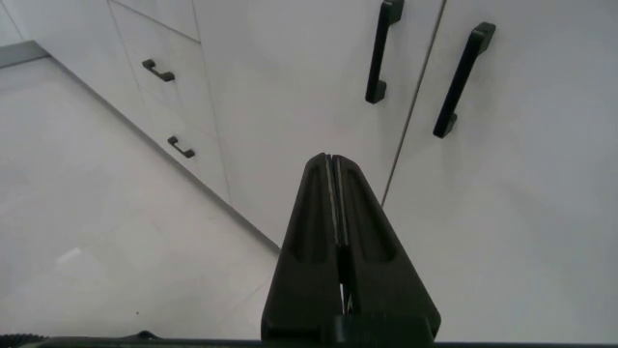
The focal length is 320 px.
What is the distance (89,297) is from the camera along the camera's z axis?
793 millimetres

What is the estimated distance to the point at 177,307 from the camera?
779mm

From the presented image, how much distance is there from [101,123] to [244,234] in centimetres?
83.2

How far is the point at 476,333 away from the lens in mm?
436

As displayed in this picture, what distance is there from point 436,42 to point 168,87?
0.66 metres

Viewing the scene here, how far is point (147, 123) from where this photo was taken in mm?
1021

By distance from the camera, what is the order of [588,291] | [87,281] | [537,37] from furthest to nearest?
[87,281]
[588,291]
[537,37]

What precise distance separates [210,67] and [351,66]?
319mm

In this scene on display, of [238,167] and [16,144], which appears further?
[16,144]

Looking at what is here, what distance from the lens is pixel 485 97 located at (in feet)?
0.92

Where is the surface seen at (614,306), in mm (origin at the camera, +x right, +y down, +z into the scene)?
(288, 126, 294)

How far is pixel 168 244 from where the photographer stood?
0.90 meters

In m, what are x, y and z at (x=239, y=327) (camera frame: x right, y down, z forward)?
(-0.157, 0.368, 0.751)

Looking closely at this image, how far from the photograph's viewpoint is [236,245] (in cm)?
91.0

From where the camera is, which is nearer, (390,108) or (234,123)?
(390,108)

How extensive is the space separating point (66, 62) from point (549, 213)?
173.9 cm

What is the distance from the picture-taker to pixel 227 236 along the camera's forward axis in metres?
0.93

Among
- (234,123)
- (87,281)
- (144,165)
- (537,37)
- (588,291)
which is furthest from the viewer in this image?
(144,165)

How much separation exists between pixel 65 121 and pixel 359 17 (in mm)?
1420

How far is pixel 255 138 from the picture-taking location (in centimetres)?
58.9

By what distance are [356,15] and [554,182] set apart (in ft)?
0.80

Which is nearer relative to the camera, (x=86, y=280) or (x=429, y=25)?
(x=429, y=25)

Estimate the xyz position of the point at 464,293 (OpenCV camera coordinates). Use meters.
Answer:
(0.210, 0.160, 0.415)
